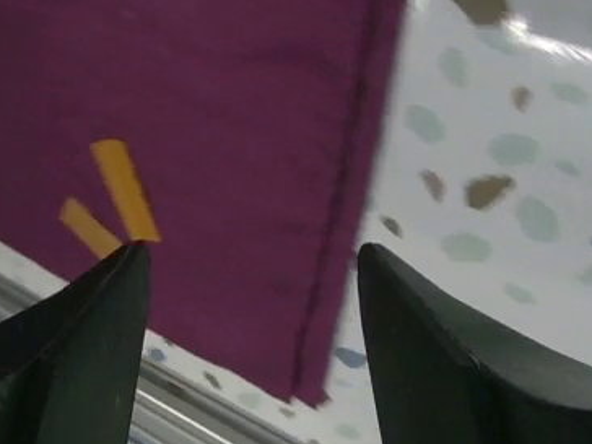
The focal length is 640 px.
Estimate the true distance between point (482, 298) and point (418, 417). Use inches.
6.9
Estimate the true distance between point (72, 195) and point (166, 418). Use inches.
6.9
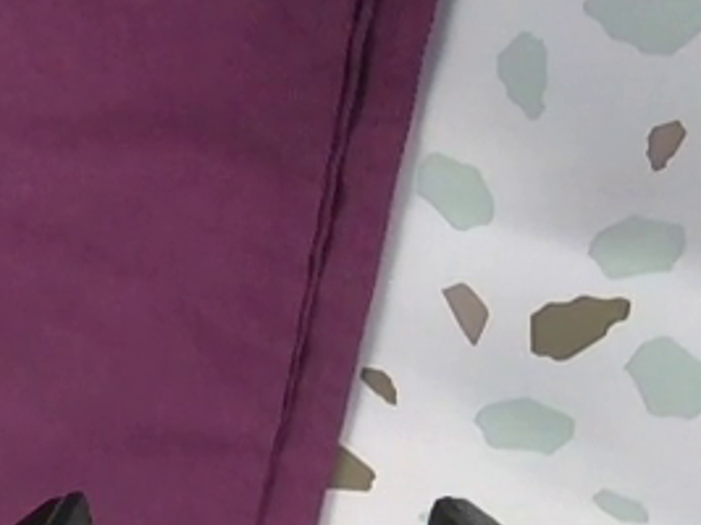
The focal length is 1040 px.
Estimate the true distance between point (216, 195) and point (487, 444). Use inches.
3.0
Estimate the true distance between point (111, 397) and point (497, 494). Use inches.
3.6
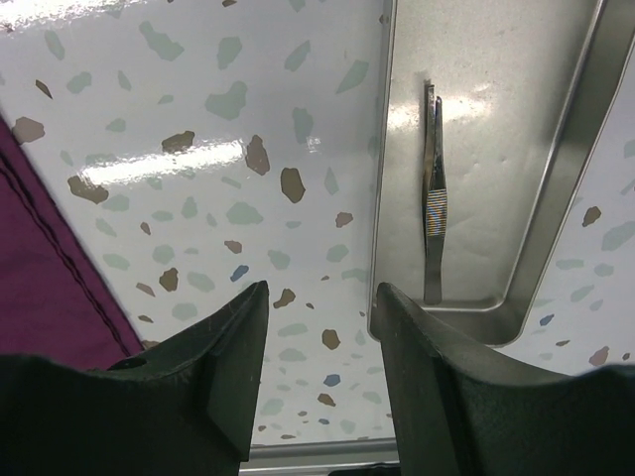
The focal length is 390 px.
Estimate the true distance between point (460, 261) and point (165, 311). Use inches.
7.6
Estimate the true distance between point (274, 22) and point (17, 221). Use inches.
7.3
